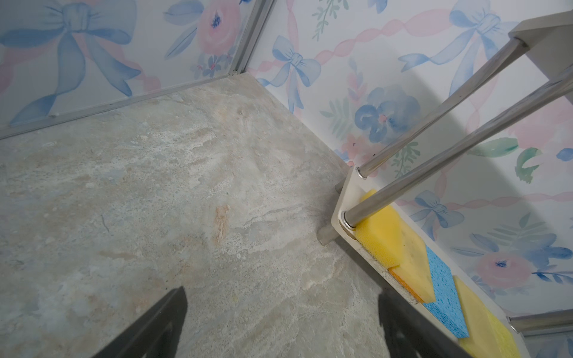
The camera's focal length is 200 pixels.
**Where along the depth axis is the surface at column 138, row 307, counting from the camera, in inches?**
7.0 in

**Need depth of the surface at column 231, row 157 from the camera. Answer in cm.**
34.1 cm

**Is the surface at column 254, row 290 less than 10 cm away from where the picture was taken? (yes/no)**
no

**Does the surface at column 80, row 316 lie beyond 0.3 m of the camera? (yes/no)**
no

